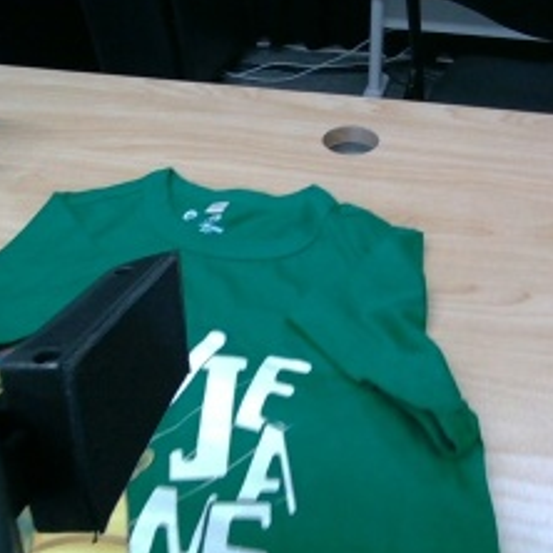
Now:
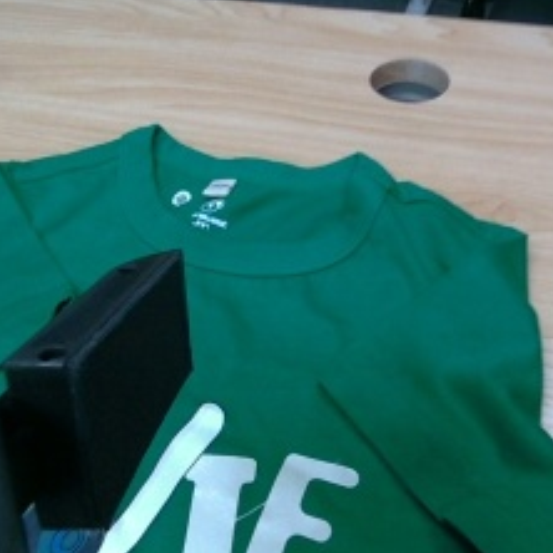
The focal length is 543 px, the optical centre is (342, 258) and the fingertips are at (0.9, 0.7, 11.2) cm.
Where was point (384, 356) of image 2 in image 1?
[328, 301]
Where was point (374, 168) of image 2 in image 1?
[324, 194]
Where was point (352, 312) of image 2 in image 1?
[308, 279]
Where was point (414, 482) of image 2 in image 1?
[345, 365]
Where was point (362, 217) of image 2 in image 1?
[315, 224]
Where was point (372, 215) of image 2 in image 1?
[321, 223]
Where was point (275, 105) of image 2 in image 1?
[254, 156]
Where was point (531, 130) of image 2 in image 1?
[433, 172]
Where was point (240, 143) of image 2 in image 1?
[230, 181]
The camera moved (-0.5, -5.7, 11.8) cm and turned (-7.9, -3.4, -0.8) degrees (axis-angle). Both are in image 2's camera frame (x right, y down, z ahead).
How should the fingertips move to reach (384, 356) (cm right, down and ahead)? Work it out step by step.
Same point in image 1: (328, 301)
Lens distortion: small
With the camera's turn undone = (328, 301) rotated by (7.9, 3.4, 0.8) degrees = (360, 226)
Disparity in y = 226 - 356 = -130 px
Pixels from centre = 226 - 258 = -32 px
Depth = (focal length * move down - pixels from centre * move ahead) / disparity = (543 * (-5.7) - (-32) * 11.8) / (-130) = (-3095.1 - (-377.6)) / (-130) = -2717.5 / (-130) = 20.9 cm
Right of the camera = (x - centre x) * depth / focal length = (384 - 342) * 20.9 / 543 = 1.6 cm
Down from the camera = (y - centre y) * depth / focal length = (356 - 258) * 20.9 / 543 = 3.8 cm
From the fingertips = (right, down, depth) - fingertips = (1.6, 3.8, 20.9) - (0.9, 0.7, 11.2) = (0.7, 3.1, 9.7) cm
Between the fingers? no
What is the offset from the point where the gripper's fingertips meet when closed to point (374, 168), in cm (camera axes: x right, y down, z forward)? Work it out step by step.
Same point in image 1: (324, 194)
Lens distortion: small
With the camera's turn undone = (324, 194) rotated by (7.9, 3.4, 0.8) degrees = (358, 116)
Disparity in y = 116 - 168 = -52 px
Pixels from centre = 116 - 258 = -142 px
Depth = (focal length * move down - pixels from centre * move ahead) / disparity = (543 * (-5.7) - (-142) * 11.8) / (-52) = (-3095.1 - (-1675.6)) / (-52) = -1419.5 / (-52) = 27.3 cm
Right of the camera = (x - centre x) * depth / focal length = (374 - 342) * 27.3 / 543 = 1.6 cm
Down from the camera = (y - centre y) * depth / focal length = (168 - 258) * 27.3 / 543 = -4.5 cm
From the fingertips = (right, down, depth) - fingertips = (1.6, -4.5, 27.3) - (0.9, 0.7, 11.2) = (0.7, -5.2, 16.1) cm
Between the fingers? no
